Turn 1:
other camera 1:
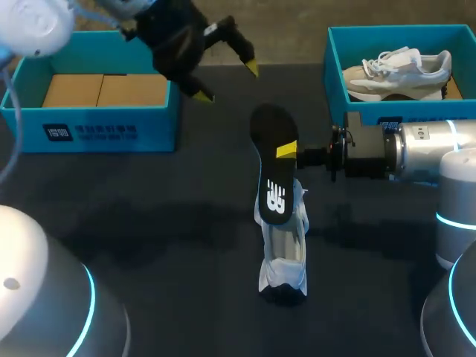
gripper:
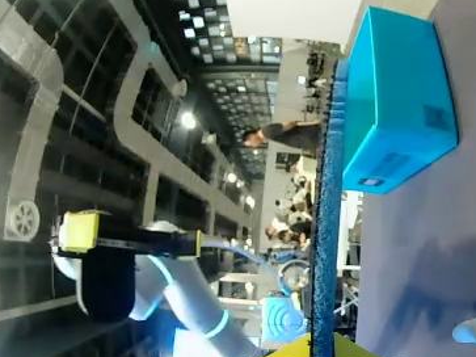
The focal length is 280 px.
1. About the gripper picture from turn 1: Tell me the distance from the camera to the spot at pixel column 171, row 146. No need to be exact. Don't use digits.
seven hundred eighty centimetres
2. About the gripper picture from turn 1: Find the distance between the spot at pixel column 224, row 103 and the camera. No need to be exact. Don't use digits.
eight hundred fifty-nine centimetres
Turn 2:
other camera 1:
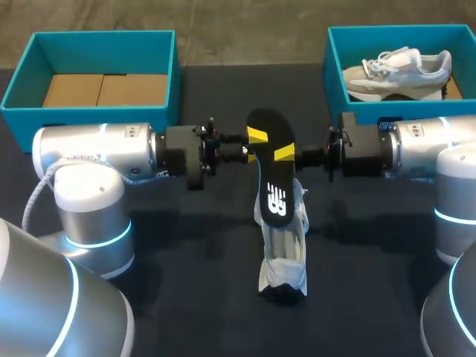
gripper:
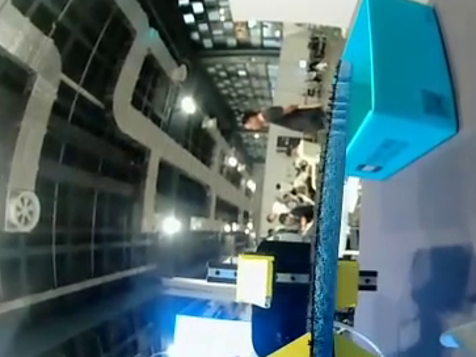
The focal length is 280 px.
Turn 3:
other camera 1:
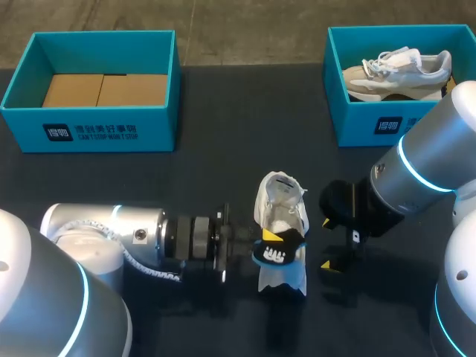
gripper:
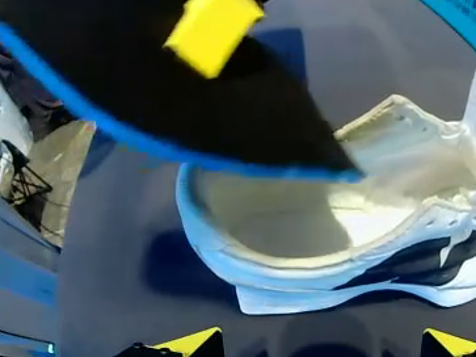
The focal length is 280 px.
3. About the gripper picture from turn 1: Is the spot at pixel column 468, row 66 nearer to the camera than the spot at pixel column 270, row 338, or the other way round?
the spot at pixel column 468, row 66
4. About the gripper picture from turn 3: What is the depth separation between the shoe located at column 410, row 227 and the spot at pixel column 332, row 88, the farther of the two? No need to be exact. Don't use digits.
twenty-two centimetres
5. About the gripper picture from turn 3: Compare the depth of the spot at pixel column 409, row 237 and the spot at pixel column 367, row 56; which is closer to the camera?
the spot at pixel column 409, row 237
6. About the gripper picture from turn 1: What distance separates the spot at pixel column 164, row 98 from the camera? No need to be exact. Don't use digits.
seven hundred forty-four centimetres
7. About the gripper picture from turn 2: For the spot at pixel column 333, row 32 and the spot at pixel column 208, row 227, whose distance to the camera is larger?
the spot at pixel column 208, row 227
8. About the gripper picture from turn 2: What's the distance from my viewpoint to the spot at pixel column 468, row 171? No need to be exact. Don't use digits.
twenty-eight centimetres
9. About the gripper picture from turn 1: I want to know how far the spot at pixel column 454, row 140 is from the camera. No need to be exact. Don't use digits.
thirty-two centimetres
